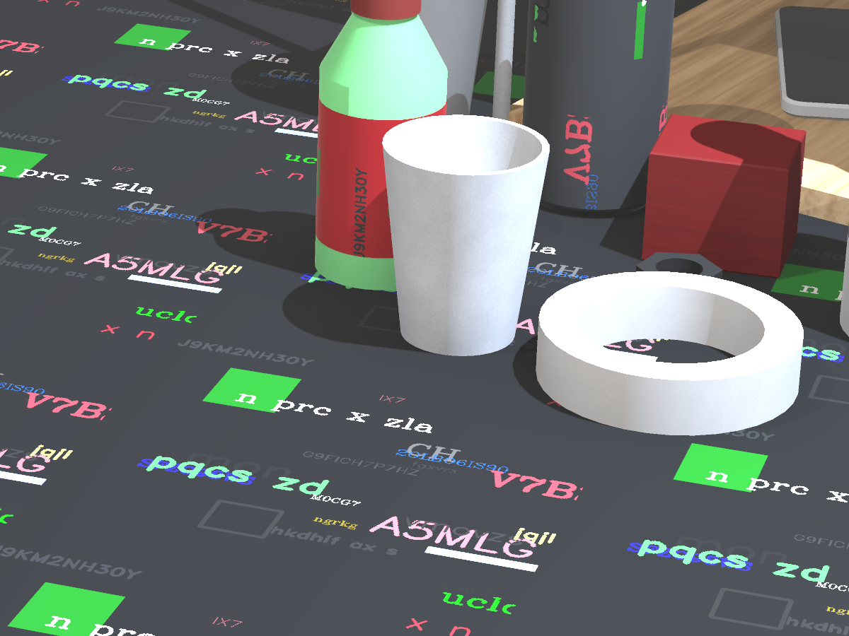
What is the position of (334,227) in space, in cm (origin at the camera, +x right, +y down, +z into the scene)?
(-3.9, -3.9, 137.4)

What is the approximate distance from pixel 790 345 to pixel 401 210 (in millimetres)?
166

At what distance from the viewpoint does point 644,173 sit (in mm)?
1460

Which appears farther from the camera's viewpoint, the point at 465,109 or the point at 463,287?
the point at 465,109

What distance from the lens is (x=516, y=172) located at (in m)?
1.282

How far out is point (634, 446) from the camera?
4.095 ft

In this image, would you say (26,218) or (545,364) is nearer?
(545,364)

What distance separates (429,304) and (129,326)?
0.419ft

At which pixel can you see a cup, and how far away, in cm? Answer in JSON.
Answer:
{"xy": [462, 227], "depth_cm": 128.8}

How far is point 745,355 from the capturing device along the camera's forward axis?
1273 millimetres

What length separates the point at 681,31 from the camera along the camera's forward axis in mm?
1665

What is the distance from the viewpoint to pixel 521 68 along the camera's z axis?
164.4 cm

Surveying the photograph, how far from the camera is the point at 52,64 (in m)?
1.623

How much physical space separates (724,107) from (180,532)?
0.493m

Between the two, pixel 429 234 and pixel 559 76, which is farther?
pixel 559 76

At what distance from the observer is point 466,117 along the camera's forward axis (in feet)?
4.380

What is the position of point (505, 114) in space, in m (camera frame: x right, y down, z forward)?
(0.039, -0.098, 1.546)

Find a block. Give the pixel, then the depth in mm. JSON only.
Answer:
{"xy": [724, 193], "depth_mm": 1395}

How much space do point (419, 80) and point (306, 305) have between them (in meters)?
0.107
